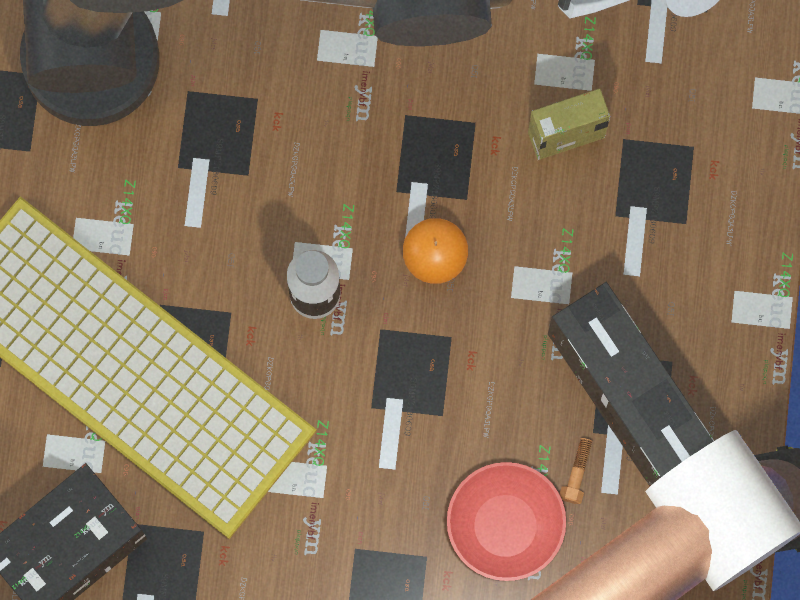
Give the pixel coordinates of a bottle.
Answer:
(313,284)

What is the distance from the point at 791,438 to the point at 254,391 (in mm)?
883

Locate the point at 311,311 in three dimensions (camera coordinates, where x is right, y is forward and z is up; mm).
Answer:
(-82, 3221, -11)

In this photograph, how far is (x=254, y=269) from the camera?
3.266 m

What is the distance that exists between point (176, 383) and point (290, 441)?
0.393ft

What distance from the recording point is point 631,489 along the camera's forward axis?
3227mm

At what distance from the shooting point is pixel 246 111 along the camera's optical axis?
3.296 metres

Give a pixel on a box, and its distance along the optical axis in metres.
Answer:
(568, 124), 3.203 metres

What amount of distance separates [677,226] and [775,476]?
1.276 feet

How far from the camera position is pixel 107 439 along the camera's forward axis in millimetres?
3222

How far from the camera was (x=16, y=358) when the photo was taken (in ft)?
10.616

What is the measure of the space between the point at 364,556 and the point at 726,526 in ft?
1.512

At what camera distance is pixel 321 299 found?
10.403 ft

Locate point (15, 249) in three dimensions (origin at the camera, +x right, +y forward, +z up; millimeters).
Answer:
(-361, 3252, 47)

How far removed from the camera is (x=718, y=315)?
325.9 cm

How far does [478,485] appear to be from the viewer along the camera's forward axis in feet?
10.528
